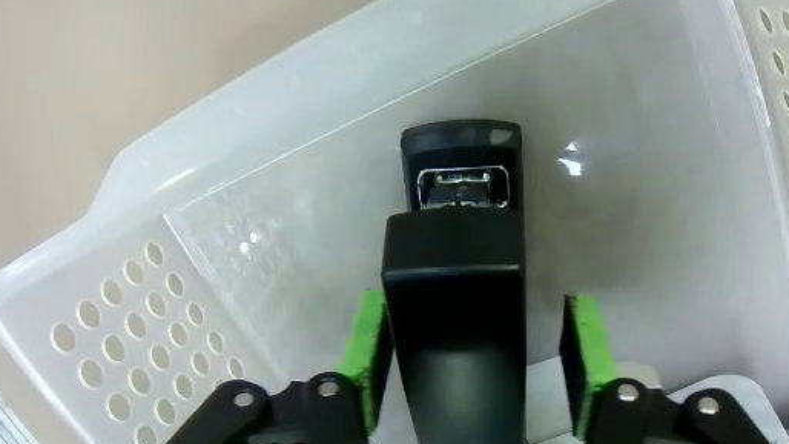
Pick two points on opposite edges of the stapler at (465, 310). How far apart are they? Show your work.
Physical span ≈ 2.8 cm
Opposite edges: (389, 310), (525, 310)
Span in pixels = 525 - 389 = 136 px
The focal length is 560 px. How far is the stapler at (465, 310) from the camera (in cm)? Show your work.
Distance from the camera = focal length × physical span / span in pixels = 560 × 2.8 / 136 = 11.5 cm
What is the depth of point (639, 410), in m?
0.095
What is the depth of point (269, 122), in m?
0.161
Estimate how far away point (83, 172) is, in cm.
17.3
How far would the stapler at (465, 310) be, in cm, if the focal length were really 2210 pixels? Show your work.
Distance from the camera = focal length × physical span / span in pixels = 2210 × 2.8 / 136 = 45.5 cm
